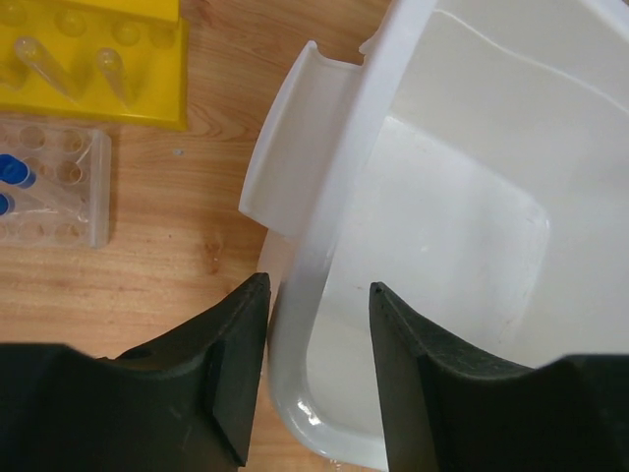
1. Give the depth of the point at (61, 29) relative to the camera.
about 9.5 inches
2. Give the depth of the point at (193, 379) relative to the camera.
about 2.5 inches
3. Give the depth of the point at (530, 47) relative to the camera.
about 9.4 inches
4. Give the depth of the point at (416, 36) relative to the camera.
about 5.8 inches
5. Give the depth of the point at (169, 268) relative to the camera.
about 11.3 inches
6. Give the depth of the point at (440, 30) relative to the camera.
about 9.7 inches
